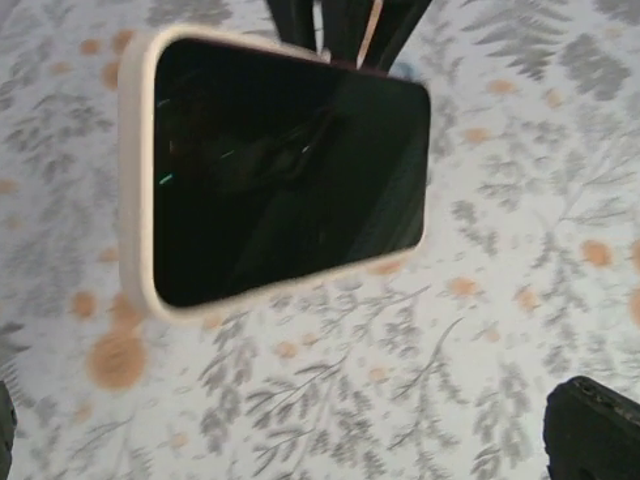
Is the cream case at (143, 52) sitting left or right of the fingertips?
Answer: Left.
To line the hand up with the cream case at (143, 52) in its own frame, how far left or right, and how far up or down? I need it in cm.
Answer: 3.1 cm to the left and 4.9 cm up.
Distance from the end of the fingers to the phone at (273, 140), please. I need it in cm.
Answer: 8.6 cm.
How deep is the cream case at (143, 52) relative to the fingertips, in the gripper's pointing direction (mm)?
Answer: 61 mm.
